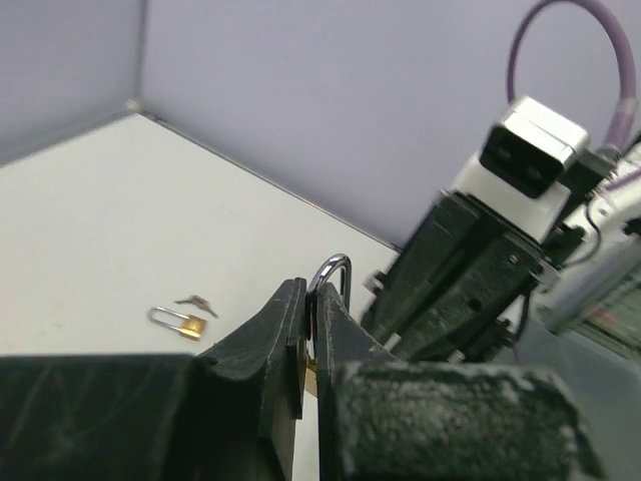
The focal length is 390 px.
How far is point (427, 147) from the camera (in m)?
0.74
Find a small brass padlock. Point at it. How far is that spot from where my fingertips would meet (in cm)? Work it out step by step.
Where the fingertips would meet: at (312, 287), depth ≈ 15.0 cm
Small brass padlock: at (192, 326), depth ≈ 51.0 cm
Ahead = object depth − fingertip depth = 51.0 − 15.0 = 36.0 cm
Right of the fingertips ≈ -16.8 cm
Down from the fingertips ≈ 9.0 cm
Straight-line distance = √(ahead² + right² + down²) = √(36.0² + (-16.8)² + 9.0²) = 40.7 cm
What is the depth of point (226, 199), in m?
0.73
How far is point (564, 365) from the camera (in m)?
0.76
